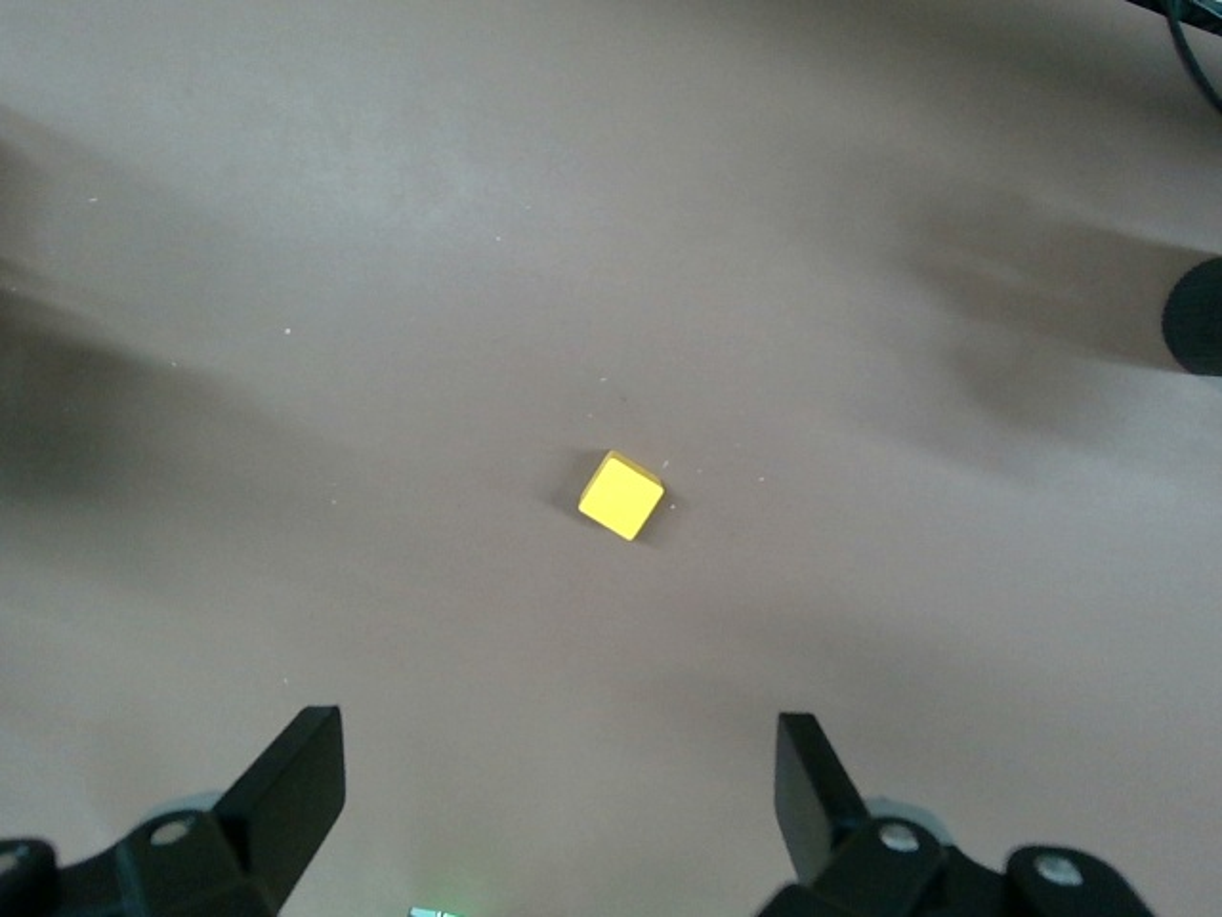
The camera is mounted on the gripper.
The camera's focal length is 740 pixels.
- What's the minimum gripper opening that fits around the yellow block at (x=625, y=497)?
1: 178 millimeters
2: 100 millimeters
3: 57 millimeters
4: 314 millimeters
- 3
